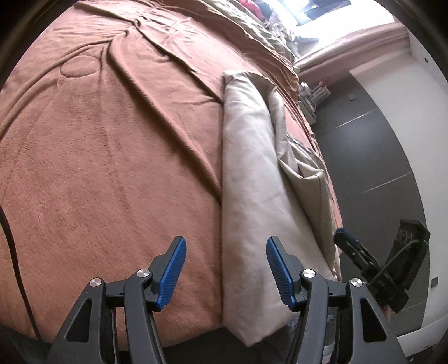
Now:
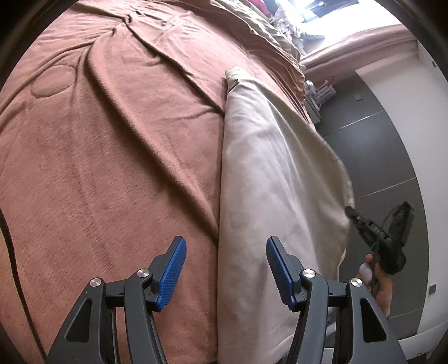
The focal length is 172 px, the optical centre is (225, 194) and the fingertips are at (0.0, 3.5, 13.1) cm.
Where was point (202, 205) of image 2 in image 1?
[208, 167]
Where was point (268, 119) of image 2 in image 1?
[260, 104]
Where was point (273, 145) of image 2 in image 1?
[265, 123]
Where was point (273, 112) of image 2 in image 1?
[264, 101]
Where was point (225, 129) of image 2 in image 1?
[224, 114]
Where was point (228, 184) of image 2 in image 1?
[228, 152]
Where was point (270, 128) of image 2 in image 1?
[261, 111]
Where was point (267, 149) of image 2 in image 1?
[260, 126]
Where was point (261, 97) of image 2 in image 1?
[254, 89]
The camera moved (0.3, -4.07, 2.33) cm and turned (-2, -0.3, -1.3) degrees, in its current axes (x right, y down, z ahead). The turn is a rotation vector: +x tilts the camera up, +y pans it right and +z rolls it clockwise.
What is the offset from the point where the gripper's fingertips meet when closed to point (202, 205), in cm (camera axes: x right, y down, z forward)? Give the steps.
In image 1: (208, 167)
Lens distortion: small
Without the rotation = (208, 167) rotated by (2, 0.3, 1.3) degrees = (209, 160)
Parallax in y = 160 - 205 = -45 px
Pixels from centre = 160 - 194 = -34 px
Depth = (focal length * move down - pixels from centre * move ahead) / parallax = (172 * (-4.07) - (-34) * 2.33) / (-45) = (-700.04 - (-79.22)) / (-45) = -620.82 / (-45) = 13.8 cm
Right of the camera = (x - centre x) * depth / focal length = (202 - 225) * 13.8 / 172 = -1.8 cm
Down from the camera = (y - centre y) * depth / focal length = (205 - 194) * 13.8 / 172 = 0.9 cm
From the fingertips = (right, down, depth) - fingertips = (-1.8, 0.9, 13.8) - (0.0, 3.5, 13.1) = (-1.8, -2.6, 0.7) cm
Between the fingers? no
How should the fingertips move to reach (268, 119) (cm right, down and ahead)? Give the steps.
In image 1: (260, 104)
Lens distortion: too large to triangulate
Depth: about 19.6 cm
Right of the camera: about 5.4 cm
Down from the camera: about -9.3 cm
From the fingertips = (right, down, depth) - fingertips = (5.4, -9.3, 19.6) - (0.0, 3.5, 13.1) = (5.4, -12.8, 6.5) cm
Between the fingers? no
